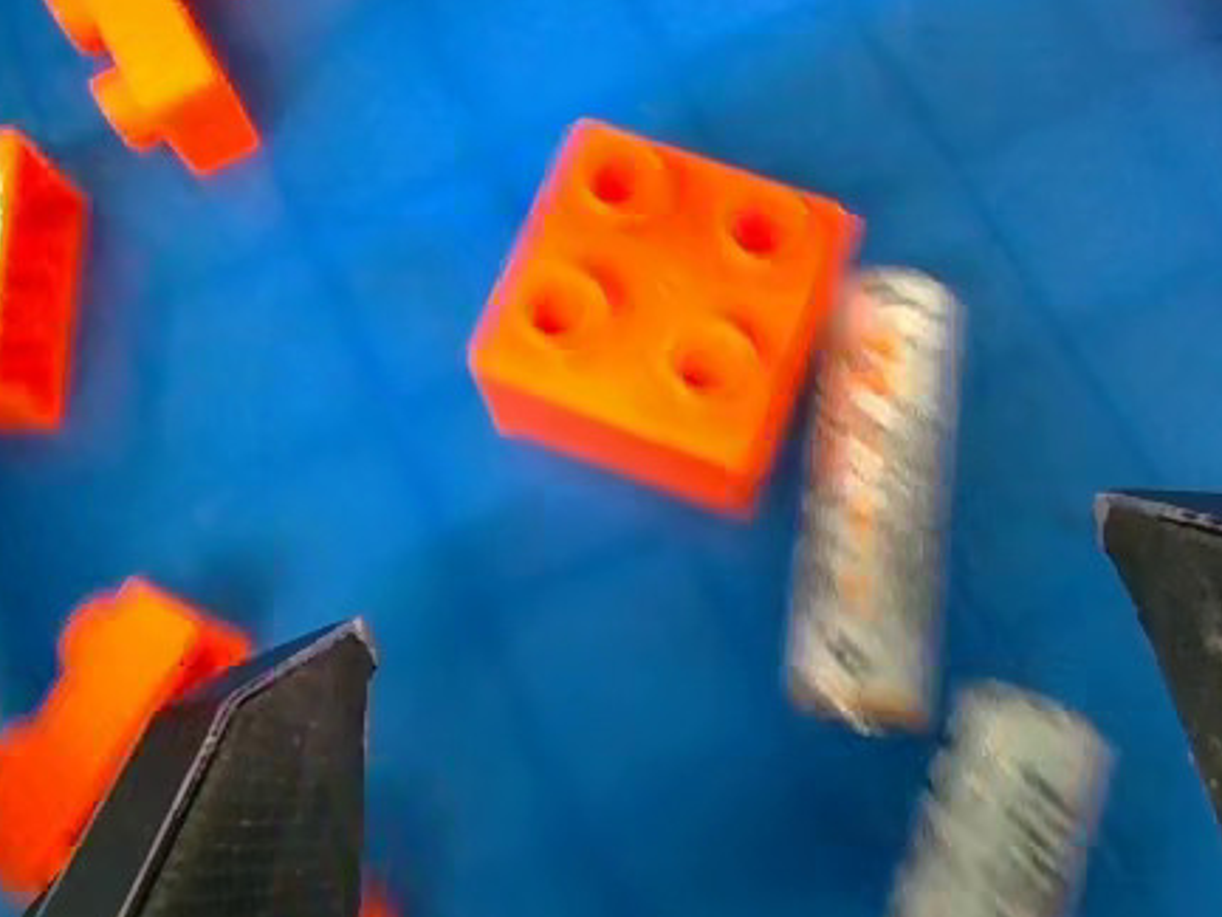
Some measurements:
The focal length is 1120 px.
Operator: What is the true length of the slim grey-silver cylindrical battery located at (870, 571), not its size in pixels? Tell me briefly.
Robot: Around 5.2 centimetres, longest side.
Operator: Not the length, the width: how wide is the slim grey-silver cylindrical battery located at (870, 571)? Tell me briefly.
Robot: I'd say 1.6 centimetres.
Operator: Please tell me the depth of the slim grey-silver cylindrical battery located at (870, 571) as seen from the camera. Tell me briefly.
Robot: Roughly 11.4 centimetres.
